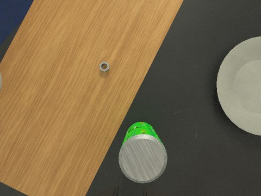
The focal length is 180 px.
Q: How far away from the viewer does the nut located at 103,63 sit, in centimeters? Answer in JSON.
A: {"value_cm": 32.6}
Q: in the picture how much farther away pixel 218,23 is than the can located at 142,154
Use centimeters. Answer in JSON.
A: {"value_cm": 13.3}
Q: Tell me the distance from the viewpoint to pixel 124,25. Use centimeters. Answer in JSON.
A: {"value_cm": 33.2}
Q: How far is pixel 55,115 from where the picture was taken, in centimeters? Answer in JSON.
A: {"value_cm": 33.3}
